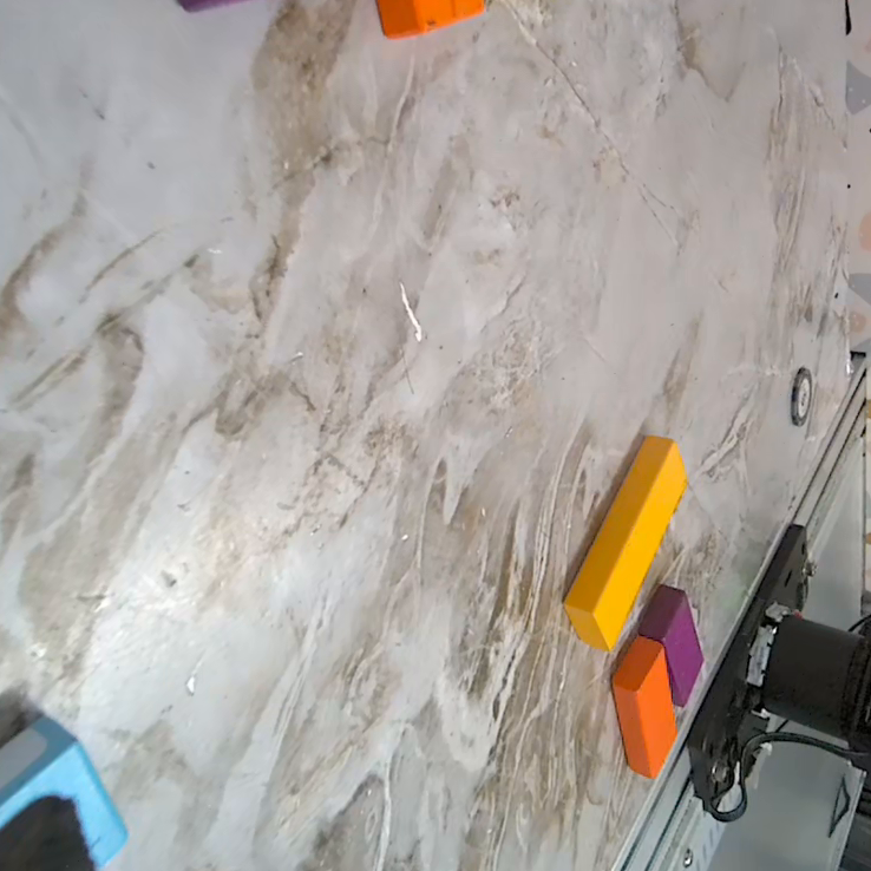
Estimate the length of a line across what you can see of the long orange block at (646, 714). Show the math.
True size ≈ 6.7 cm
Endpoints: (632, 640), (657, 773)
Size in pixels = sqrt((657 - 632)^2 + (773 - 640)^2) = 135 px
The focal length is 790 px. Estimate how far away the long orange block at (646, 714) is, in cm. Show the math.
Distance = focal length * true size / size in pixels = 790 * 6.7 / 135 = 39.2 cm
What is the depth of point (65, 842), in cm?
9.1
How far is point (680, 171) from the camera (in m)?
0.376
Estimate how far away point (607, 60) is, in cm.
31.1
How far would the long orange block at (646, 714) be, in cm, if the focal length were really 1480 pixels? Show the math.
Distance = focal length * true size / size in pixels = 1480 * 6.7 / 135 = 73.5 cm
